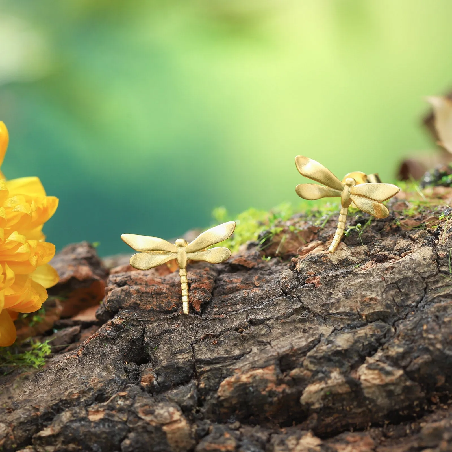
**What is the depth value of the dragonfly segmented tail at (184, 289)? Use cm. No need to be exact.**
10 cm

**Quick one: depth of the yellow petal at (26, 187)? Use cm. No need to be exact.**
11 cm

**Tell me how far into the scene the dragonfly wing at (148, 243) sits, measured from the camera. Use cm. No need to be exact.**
11 cm

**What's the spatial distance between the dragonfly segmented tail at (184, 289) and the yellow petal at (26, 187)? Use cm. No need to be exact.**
3 cm

